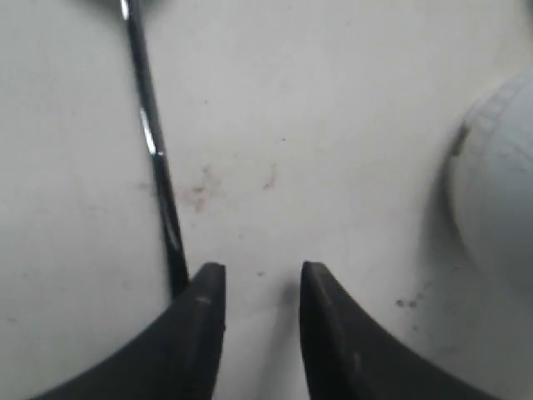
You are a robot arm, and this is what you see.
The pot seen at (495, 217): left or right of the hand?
right
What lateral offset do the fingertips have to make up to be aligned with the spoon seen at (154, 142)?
left 29 mm
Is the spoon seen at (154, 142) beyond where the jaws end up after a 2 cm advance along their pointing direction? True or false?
false
